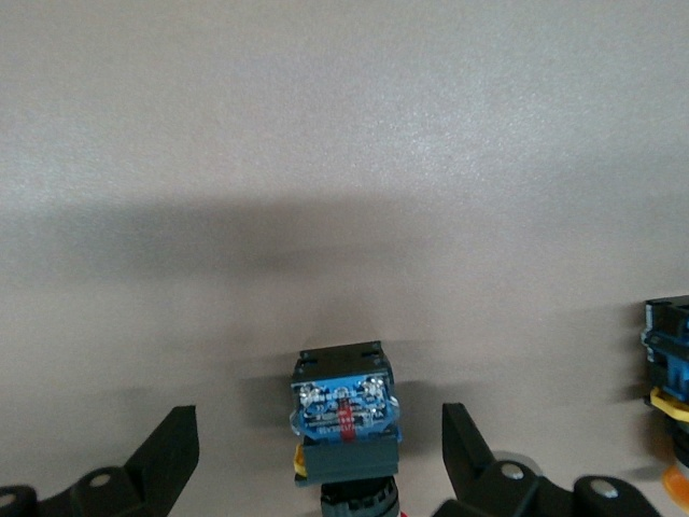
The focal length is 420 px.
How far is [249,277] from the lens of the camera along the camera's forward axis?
0.511ft

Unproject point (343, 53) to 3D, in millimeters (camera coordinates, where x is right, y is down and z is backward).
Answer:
(-1, -70, -141)

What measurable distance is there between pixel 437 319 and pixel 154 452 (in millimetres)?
103

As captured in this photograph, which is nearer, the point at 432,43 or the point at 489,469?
the point at 489,469

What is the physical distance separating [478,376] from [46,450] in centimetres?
17.8

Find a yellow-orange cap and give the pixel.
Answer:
(678, 488)

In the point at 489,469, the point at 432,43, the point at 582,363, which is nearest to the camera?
the point at 489,469

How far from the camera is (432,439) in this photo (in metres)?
0.17

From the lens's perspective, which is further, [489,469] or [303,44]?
[303,44]

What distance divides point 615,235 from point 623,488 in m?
0.09

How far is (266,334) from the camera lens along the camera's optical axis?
0.16 meters

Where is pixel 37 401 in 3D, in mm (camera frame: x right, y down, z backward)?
(-124, 57, -165)

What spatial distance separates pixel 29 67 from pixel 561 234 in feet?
0.64

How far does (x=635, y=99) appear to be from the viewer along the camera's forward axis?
0.467 ft

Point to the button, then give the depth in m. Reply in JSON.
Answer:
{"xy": [341, 403], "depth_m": 0.136}

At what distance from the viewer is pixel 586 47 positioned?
0.14 metres

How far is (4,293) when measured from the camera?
157 mm

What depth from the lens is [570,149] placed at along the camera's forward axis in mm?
146

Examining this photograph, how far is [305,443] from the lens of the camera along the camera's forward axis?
0.14 metres
